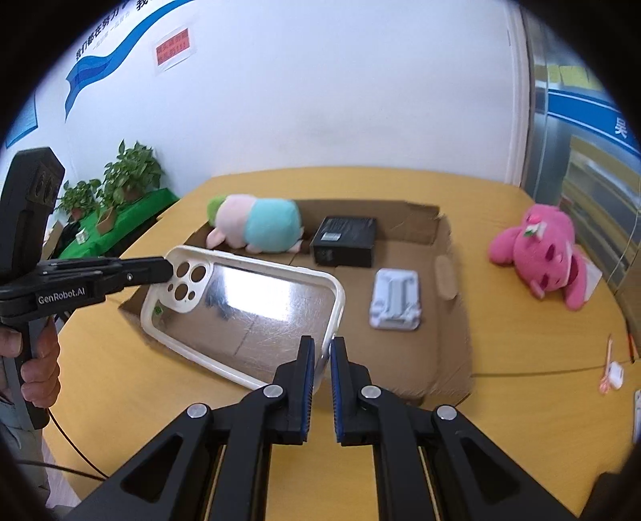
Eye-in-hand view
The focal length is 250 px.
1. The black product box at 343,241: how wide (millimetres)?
roughly 102 mm
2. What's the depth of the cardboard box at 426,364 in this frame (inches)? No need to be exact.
About 10 in.
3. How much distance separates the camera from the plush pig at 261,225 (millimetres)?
That's 411 mm.
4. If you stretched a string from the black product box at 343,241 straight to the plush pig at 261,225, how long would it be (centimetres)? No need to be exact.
It comes to 15 cm.
